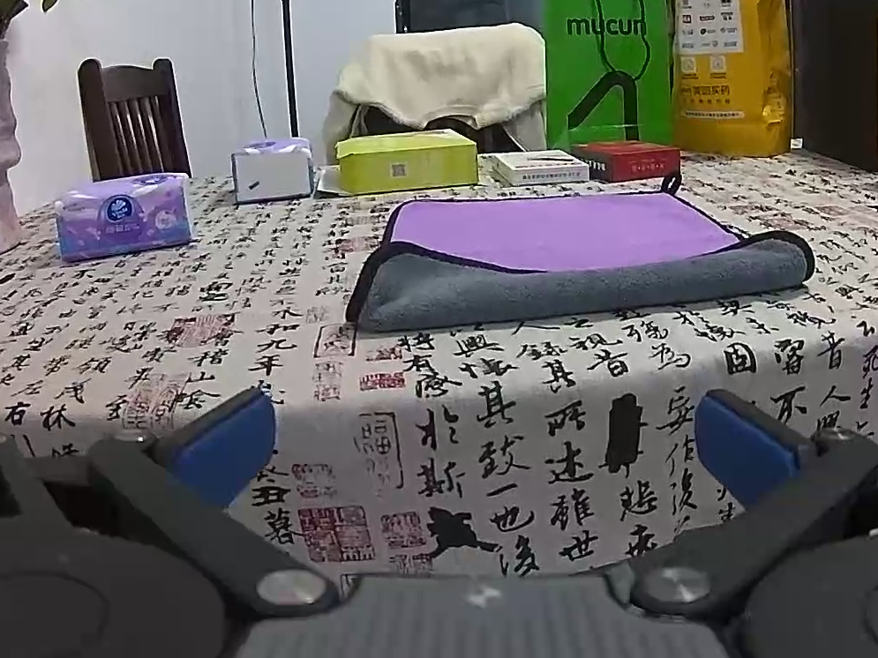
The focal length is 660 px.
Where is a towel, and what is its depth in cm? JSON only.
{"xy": [483, 77], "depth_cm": 175.2}
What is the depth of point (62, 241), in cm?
53.5
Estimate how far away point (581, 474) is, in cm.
31.7
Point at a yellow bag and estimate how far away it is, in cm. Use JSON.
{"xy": [733, 37], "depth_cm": 91.8}
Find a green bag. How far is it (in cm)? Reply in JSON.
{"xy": [605, 29], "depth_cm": 91.5}
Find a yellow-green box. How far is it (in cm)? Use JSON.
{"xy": [419, 160], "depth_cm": 79.7}
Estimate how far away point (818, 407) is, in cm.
33.1
